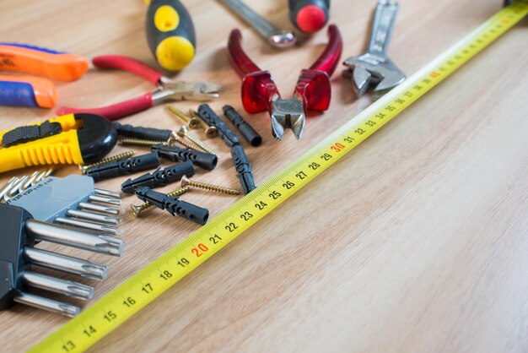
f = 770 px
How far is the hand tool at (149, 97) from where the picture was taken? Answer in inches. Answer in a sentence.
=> The hand tool at (149, 97) appears at a camera distance of 19.6 inches.
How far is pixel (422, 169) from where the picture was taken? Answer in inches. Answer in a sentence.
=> Pixel (422, 169) appears at a camera distance of 17.4 inches.
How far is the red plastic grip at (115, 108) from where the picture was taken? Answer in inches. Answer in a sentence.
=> The red plastic grip at (115, 108) appears at a camera distance of 19.3 inches.
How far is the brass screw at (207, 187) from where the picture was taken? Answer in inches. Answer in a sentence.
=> The brass screw at (207, 187) appears at a camera distance of 17.3 inches.
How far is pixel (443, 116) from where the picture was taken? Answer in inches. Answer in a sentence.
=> Pixel (443, 116) appears at a camera distance of 18.8 inches.
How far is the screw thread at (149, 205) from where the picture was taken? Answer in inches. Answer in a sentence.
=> The screw thread at (149, 205) appears at a camera distance of 17.0 inches.
